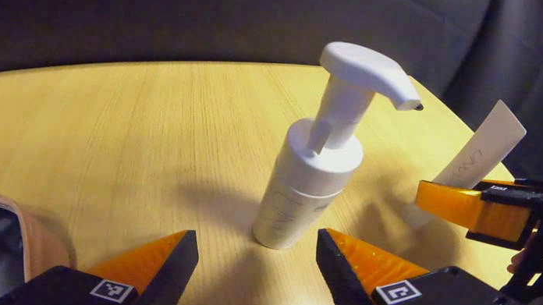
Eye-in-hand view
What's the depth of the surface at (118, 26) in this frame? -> 27.6 cm
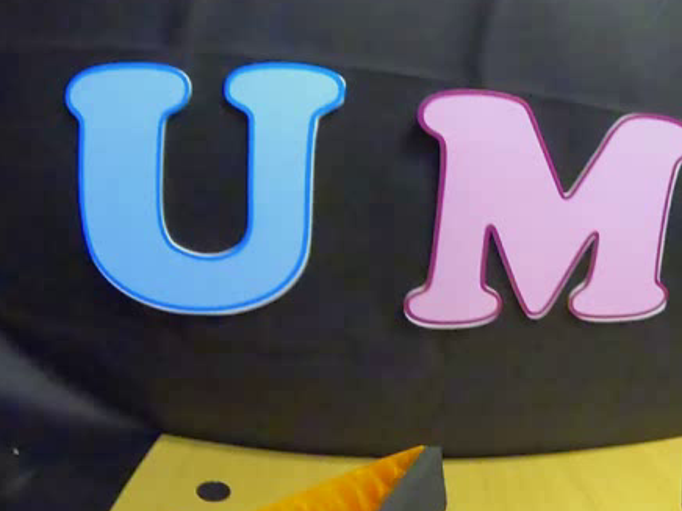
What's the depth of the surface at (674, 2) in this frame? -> 45.5 cm
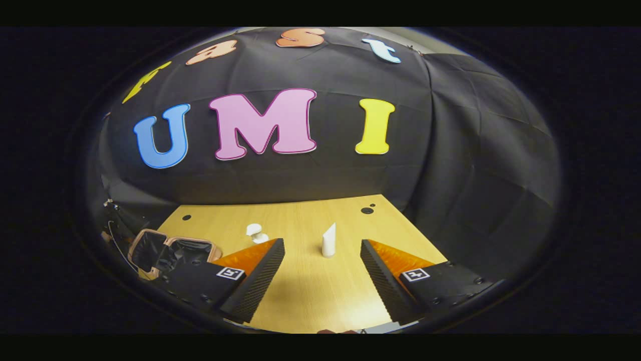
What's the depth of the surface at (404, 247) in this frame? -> 42.5 cm
